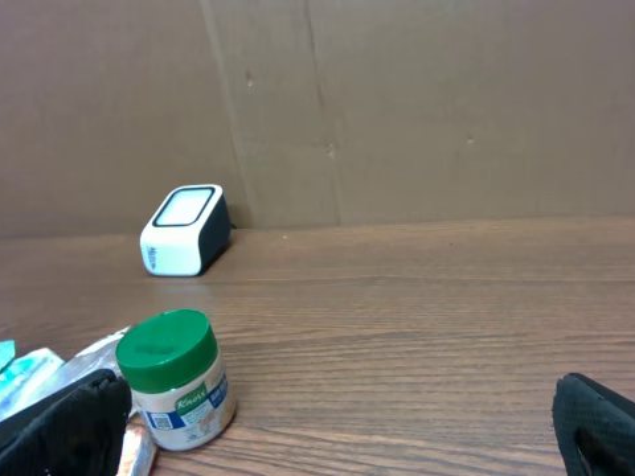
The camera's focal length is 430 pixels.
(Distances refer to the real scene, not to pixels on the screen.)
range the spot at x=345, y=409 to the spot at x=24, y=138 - 75.9 cm
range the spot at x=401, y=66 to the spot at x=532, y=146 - 20.0 cm
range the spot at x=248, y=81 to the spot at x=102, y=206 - 37.8 cm
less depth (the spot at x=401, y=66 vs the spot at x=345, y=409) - the spot at x=345, y=409
